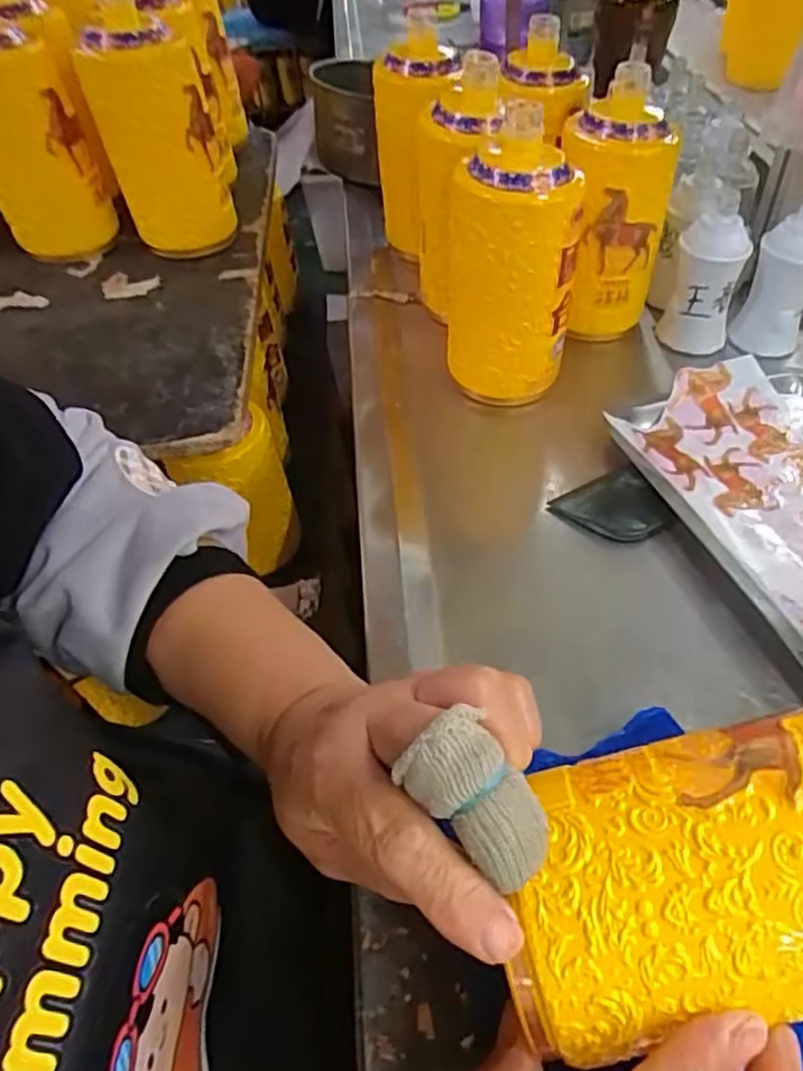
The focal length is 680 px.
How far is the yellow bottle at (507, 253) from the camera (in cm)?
48.4
